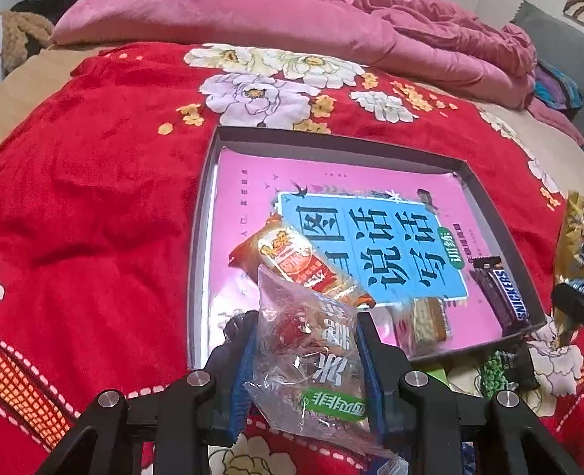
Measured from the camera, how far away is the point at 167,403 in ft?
0.220

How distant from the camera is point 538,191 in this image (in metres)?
0.393

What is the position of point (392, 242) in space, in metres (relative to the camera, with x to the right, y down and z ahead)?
(0.091, 0.005, 0.268)

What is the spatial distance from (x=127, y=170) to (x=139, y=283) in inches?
4.70

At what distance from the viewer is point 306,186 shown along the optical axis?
0.293m

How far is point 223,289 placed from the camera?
0.212m

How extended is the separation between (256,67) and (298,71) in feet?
0.231

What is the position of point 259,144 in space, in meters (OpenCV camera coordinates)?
(-0.034, -0.094, 0.302)

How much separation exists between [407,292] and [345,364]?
167mm

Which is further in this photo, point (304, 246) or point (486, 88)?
point (486, 88)

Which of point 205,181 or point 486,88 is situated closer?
point 205,181

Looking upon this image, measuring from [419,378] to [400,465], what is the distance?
114mm

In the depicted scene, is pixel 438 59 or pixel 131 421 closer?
pixel 131 421

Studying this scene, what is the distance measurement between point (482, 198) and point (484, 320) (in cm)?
15.5

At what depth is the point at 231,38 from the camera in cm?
49.0

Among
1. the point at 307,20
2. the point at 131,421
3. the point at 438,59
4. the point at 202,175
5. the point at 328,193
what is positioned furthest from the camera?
the point at 438,59

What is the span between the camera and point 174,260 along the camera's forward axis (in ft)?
0.713

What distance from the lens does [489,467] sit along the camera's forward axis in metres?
0.048

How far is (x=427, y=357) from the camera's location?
0.174m

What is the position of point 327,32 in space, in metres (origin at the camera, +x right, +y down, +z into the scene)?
(0.067, -0.426, 0.534)

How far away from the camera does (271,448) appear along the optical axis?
0.153m

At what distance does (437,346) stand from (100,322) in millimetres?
233

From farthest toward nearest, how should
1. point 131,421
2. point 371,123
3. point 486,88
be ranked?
point 486,88, point 371,123, point 131,421
